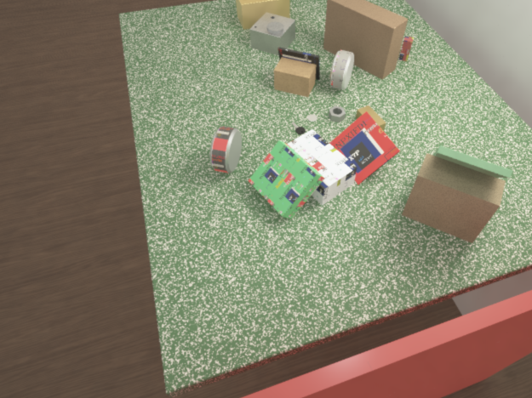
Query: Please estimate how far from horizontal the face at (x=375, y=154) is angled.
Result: about 37°
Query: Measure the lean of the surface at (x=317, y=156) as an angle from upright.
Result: about 90°
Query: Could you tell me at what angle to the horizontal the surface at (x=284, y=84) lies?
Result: about 90°
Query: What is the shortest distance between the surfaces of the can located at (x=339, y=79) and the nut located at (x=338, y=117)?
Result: about 2 in
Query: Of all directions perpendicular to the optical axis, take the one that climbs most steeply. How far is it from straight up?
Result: about 54°
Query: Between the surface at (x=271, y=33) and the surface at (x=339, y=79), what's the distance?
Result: about 9 in
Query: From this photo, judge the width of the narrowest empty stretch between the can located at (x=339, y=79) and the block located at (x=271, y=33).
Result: about 6 in
